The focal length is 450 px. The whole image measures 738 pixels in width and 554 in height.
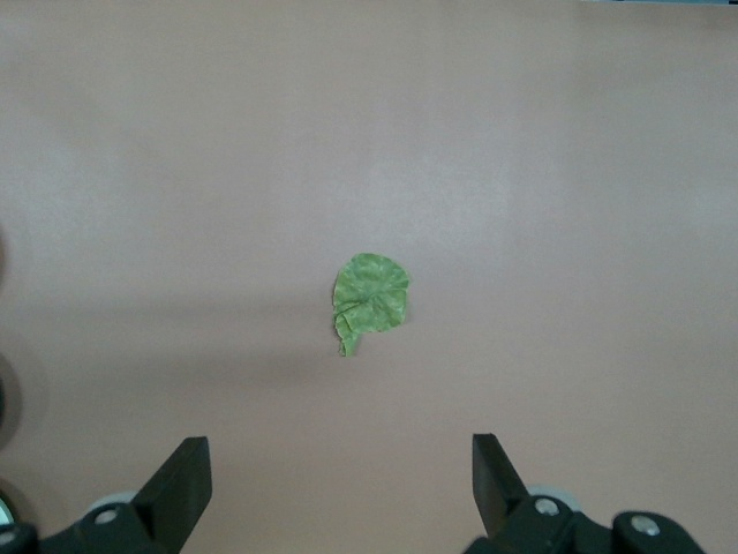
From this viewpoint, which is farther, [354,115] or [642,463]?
[642,463]

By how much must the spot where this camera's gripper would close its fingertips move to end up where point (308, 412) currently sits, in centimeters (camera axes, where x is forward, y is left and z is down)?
(48.2, 8.1, 13.4)

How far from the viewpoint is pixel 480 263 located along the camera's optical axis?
0.637m

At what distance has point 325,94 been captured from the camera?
61.0cm

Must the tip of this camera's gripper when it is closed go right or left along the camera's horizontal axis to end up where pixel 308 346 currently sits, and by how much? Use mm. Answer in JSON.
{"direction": "left", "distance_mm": 80}

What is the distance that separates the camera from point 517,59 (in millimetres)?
614

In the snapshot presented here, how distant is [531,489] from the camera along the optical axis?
2.173 feet

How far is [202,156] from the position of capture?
0.611 m

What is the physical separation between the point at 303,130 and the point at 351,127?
0.065 m

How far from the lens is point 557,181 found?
0.631m

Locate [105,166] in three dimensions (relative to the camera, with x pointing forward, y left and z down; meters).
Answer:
(0.608, 0.366, -0.154)

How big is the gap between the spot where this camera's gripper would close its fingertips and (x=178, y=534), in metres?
0.061

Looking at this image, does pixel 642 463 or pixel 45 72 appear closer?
pixel 45 72

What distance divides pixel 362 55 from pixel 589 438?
25.31 inches

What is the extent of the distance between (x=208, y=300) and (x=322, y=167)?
24.5cm

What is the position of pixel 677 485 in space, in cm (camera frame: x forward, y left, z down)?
(67.5, -46.7, 31.5)

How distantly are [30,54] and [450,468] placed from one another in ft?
2.685

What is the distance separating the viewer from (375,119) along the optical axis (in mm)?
615

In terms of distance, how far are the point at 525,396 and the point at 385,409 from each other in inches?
8.13

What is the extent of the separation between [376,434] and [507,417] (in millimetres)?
196

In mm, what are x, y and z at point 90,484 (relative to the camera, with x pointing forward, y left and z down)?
(641, 409, 298)

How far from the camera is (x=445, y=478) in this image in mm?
661

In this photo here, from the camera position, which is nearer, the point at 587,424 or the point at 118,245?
the point at 118,245

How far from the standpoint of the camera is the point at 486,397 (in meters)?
0.653

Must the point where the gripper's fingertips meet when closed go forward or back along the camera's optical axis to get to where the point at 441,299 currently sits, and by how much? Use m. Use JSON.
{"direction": "forward", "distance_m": 0.475}
